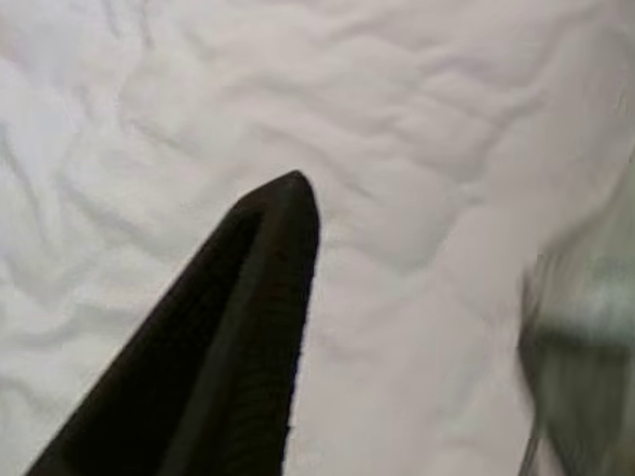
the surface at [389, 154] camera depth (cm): 57.8
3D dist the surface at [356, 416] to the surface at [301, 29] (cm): 25.1
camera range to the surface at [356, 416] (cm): 55.7
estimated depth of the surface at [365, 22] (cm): 60.0
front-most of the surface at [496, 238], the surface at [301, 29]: surface at [496, 238]
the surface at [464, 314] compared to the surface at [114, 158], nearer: surface at [464, 314]
